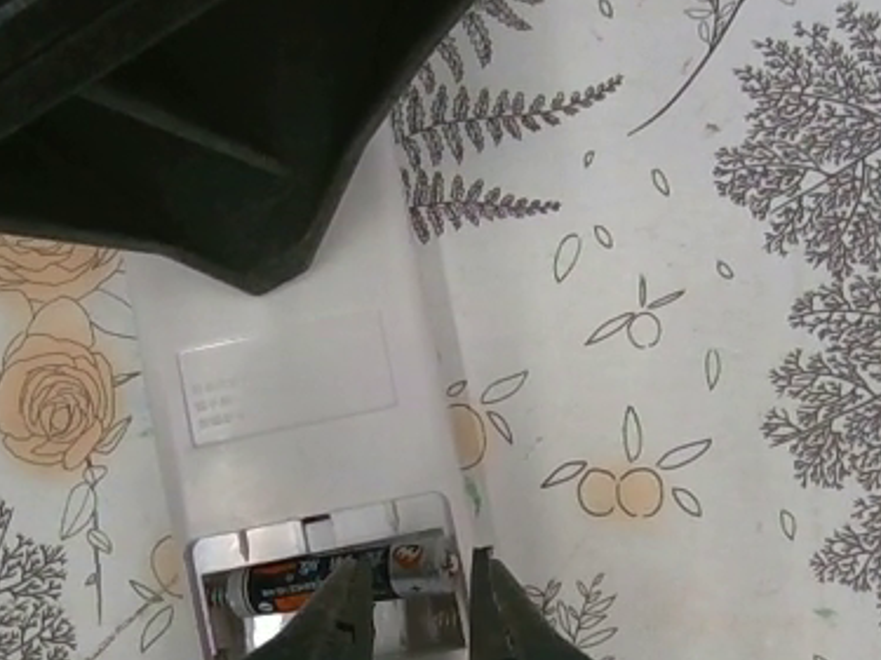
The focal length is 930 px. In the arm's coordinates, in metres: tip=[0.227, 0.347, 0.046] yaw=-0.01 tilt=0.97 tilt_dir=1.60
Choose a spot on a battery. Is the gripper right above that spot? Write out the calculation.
Battery: at (409, 567)
Spot straight below the gripper: (426, 576)
Error right in the image ≈ -0.003 m
Error up in the image ≈ 0.002 m
Image right, in the arm's axes = (cos(yaw), sin(yaw)) = (cos(-0.01), sin(-0.01)) = (1.000, -0.010)
Image up, in the arm's axes = (-sin(yaw), cos(yaw)) = (0.010, 1.000)
Move = error right × image right + error up × image up = -0.003 × (1.000, -0.010) + 0.002 × (0.010, 1.000) = (-0.003, 0.002) m
Goal = tip + move = (0.227, 0.347) + (-0.003, 0.002) = (0.224, 0.349) m
Distance to move = √((-0.003)² + 0.002²) = 0.004 m
Lined up (within 0.02 m)? 0.004 < 0.02, so yes
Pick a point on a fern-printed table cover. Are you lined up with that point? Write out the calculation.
Fern-printed table cover: at (790, 179)
Spot straight below the gripper: (426, 576)
Error right in the image ≈ 0.070 m
Error up in the image ≈ 0.077 m
Image right, in the arm's axes = (cos(yaw), sin(yaw)) = (cos(-0.01), sin(-0.01)) = (1.000, -0.010)
Image up, in the arm's axes = (-sin(yaw), cos(yaw)) = (0.010, 1.000)
Move = error right × image right + error up × image up = 0.070 × (1.000, -0.010) + 0.077 × (0.010, 1.000) = (0.071, 0.076) m
Goal = tip + move = (0.227, 0.347) + (0.071, 0.076) = (0.298, 0.423) m
Distance to move = √(0.071² + 0.076²) = 0.104 m
Lined up (within 0.02 m)? 0.104 ≥ 0.02, so no
